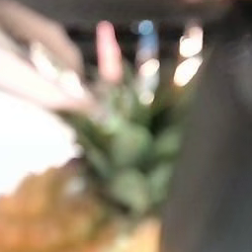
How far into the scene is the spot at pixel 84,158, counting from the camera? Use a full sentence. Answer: The image puts the spot at pixel 84,158 at a depth of 6.0 inches.
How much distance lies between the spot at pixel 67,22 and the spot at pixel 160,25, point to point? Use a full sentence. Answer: Going straight from the spot at pixel 67,22 to the spot at pixel 160,25 covers 1.0 inches.
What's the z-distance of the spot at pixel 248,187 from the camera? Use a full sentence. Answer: From where the picture was taken, the spot at pixel 248,187 is about 2.7 inches away.
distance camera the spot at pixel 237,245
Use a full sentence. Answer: The spot at pixel 237,245 is at a depth of 3.4 inches.
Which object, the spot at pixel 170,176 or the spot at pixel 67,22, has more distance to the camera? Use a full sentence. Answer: Depth comparison of the spot at pixel 170,176 and the spot at pixel 67,22: the farther is the spot at pixel 170,176.
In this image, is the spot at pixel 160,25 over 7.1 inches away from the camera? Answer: No.
